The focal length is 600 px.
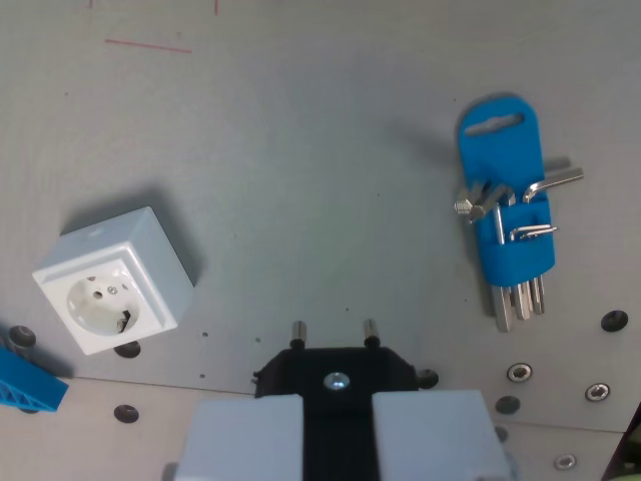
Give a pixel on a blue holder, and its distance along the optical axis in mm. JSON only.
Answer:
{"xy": [509, 261], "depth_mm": 364}

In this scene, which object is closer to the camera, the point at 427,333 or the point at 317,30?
the point at 317,30

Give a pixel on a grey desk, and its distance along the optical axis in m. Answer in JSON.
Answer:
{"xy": [299, 150], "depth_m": 0.355}

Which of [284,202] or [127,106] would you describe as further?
[284,202]

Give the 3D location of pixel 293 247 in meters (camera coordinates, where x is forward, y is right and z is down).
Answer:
(0.384, -0.017, 0.000)

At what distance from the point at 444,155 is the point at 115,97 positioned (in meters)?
0.191

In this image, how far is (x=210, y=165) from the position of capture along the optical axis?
359mm

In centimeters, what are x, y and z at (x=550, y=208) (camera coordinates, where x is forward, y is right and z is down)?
(37.5, 14.2, -2.3)

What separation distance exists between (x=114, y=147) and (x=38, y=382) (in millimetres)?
177

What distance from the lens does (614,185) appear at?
0.370 metres

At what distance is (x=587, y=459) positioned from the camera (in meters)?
0.478

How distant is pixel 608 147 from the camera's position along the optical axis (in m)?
0.359

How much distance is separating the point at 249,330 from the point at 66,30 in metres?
0.213

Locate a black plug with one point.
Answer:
[335,376]

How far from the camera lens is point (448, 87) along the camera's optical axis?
34.0cm

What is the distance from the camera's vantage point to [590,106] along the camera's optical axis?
1.139 feet

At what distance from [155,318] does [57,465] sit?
21.4 cm

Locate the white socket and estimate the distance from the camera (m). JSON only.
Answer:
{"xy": [115, 280], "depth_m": 0.355}

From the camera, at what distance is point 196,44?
32.9 centimetres

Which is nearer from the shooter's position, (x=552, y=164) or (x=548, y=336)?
(x=552, y=164)

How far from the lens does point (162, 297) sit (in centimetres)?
34.9
